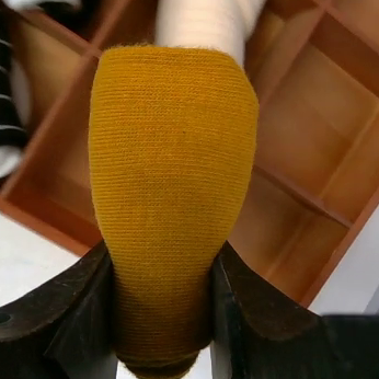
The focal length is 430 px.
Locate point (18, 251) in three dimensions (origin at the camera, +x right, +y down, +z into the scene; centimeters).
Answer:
(-10.5, 3.8, 26.1)

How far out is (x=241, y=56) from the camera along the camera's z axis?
20.5 centimetres

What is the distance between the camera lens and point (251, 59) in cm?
25.5

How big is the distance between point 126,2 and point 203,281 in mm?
150

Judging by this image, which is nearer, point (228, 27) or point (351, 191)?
point (228, 27)

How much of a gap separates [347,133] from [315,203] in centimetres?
6.2

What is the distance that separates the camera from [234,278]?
9.6 cm

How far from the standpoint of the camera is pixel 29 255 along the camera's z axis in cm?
26.2

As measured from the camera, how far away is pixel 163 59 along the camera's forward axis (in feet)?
0.339

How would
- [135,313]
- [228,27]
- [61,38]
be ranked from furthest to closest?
[61,38], [228,27], [135,313]

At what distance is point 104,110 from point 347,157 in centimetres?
21.4

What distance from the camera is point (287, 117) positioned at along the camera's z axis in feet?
0.887

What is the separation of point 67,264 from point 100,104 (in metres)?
0.184

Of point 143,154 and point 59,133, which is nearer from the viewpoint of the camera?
point 143,154

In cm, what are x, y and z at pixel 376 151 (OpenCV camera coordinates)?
(11.2, -2.3, 26.0)

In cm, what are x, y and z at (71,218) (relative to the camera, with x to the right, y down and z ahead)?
(-6.7, 1.7, 24.5)

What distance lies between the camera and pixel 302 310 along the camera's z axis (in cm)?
7.7

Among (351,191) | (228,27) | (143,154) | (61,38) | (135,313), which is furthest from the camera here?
(351,191)

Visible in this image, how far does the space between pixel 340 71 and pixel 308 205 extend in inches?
3.39

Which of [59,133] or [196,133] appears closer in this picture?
[196,133]

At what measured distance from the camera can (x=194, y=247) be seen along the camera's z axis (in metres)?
0.107

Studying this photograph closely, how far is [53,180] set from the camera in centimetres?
25.3

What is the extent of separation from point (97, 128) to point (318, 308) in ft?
0.827
